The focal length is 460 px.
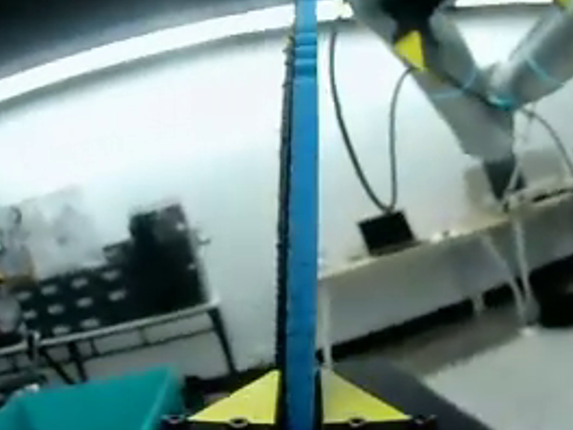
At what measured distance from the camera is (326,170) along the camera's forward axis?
10.703ft

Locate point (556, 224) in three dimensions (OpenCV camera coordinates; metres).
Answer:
(2.332, 0.100, 3.482)

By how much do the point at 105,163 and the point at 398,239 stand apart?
6.951 ft

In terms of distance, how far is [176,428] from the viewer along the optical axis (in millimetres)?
81

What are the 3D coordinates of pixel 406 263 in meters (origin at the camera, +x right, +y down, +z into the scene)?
(0.887, 0.364, 3.298)

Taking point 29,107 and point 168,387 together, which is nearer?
point 168,387

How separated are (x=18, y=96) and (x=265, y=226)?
2.229 m

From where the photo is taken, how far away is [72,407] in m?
0.645

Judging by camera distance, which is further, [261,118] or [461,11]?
[461,11]

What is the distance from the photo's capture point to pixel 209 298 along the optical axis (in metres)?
2.823

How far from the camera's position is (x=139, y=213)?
2801mm

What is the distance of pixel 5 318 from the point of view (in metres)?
2.784

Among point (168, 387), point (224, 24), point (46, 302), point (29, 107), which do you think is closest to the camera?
point (168, 387)

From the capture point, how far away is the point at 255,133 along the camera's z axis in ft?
10.603

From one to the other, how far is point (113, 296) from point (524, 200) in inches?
117.57

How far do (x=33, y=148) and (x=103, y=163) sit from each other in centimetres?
61.3

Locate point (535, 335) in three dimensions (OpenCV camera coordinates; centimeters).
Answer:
(154.9, 76.8, 250.7)

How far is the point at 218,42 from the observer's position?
3282 millimetres

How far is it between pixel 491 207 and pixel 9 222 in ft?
12.055

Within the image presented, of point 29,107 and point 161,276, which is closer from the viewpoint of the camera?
point 161,276

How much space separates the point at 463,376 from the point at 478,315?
1065 millimetres

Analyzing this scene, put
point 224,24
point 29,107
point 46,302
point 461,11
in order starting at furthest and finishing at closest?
point 461,11
point 29,107
point 224,24
point 46,302

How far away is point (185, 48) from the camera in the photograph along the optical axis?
325.4cm
